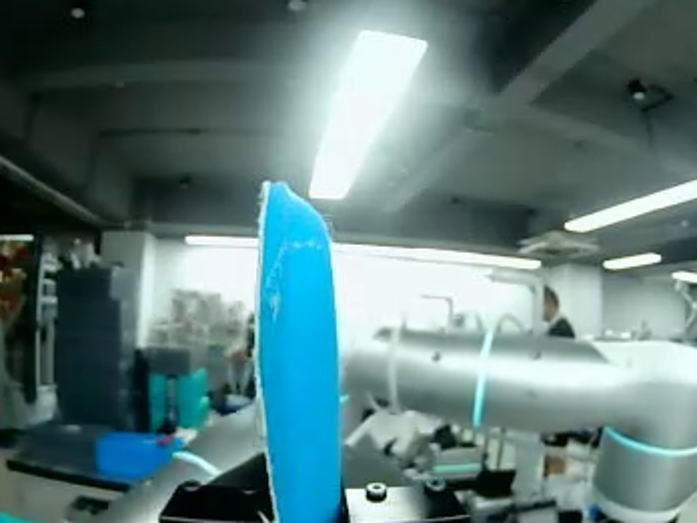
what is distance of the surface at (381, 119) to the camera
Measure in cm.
approx. 224.7 centimeters
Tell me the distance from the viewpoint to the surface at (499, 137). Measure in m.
approx. 3.301 meters
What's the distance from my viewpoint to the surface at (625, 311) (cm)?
approx. 483.8 centimeters
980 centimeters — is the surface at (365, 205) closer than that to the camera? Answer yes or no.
yes
